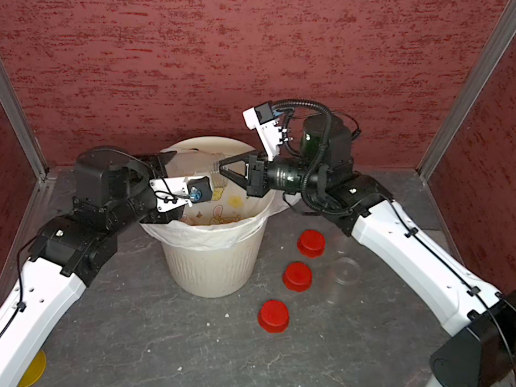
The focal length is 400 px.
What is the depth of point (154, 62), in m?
0.98
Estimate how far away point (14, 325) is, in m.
0.43
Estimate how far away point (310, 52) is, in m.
0.96
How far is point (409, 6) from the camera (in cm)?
88.6
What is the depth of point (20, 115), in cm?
109.9
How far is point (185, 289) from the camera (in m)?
0.97
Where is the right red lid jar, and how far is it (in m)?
(330, 276), 1.007 m
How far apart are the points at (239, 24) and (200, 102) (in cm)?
23.5
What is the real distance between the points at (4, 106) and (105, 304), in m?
0.59
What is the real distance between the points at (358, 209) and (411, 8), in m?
0.61
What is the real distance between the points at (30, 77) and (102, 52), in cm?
21.7
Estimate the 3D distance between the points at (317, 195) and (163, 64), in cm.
59.1
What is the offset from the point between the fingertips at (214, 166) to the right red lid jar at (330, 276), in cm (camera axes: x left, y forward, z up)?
-28.9, 30.2, -24.6
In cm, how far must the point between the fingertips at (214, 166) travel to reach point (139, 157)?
14.1
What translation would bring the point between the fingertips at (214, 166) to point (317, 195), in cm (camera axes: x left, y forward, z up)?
-15.2, -11.6, -5.5
